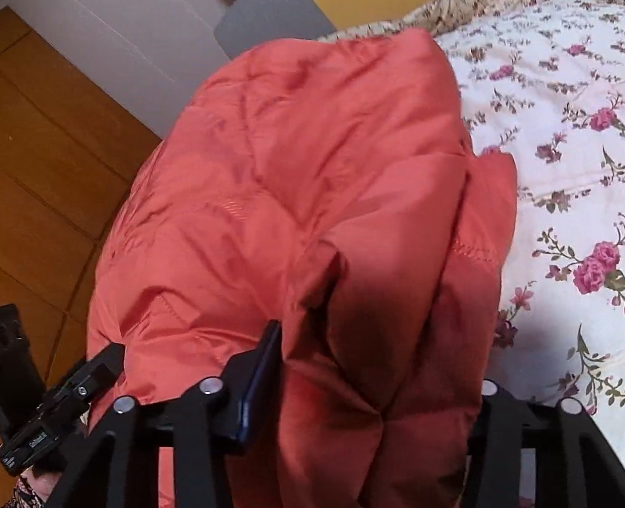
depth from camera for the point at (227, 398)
7.6 cm or so.
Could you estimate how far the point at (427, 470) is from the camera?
6.5 cm or so.
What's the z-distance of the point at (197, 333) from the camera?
About 11.3 cm from the camera.
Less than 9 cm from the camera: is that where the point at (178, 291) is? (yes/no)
No
